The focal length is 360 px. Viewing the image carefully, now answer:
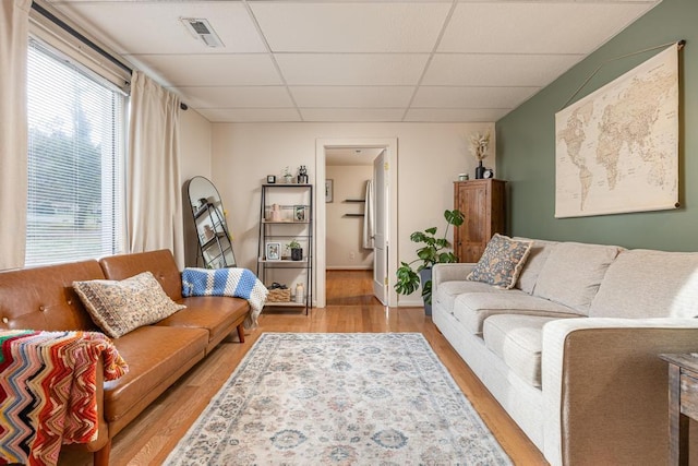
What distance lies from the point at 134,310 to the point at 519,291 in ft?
8.87

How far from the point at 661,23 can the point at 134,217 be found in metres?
3.76

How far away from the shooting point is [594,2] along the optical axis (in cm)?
209

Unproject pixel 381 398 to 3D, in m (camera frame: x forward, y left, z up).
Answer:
(2.13, -0.19, -0.97)

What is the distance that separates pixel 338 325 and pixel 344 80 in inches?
92.7

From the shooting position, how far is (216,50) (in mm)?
2662

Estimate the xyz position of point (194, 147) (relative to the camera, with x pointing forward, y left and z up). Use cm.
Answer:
(412, 175, 96)

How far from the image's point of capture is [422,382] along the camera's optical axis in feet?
7.72

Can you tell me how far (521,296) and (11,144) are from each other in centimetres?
320

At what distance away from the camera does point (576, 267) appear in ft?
7.79

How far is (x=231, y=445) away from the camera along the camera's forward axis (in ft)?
5.48

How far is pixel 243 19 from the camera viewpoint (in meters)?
2.26

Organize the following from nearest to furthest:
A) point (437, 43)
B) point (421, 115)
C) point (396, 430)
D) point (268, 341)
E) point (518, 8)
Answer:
point (396, 430) < point (518, 8) < point (437, 43) < point (268, 341) < point (421, 115)

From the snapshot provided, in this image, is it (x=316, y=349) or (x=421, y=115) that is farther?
(x=421, y=115)

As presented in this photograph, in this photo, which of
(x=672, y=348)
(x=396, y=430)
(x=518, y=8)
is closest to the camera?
(x=672, y=348)

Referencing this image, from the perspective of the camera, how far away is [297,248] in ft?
14.4

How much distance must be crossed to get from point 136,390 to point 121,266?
116 cm

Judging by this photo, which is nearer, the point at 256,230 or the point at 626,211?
the point at 626,211

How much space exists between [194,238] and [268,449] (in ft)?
9.84

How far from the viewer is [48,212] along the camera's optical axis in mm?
2254

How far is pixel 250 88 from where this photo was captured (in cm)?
342

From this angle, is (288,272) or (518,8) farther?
(288,272)

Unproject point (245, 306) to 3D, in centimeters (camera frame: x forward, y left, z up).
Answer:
(308, 87, -62)
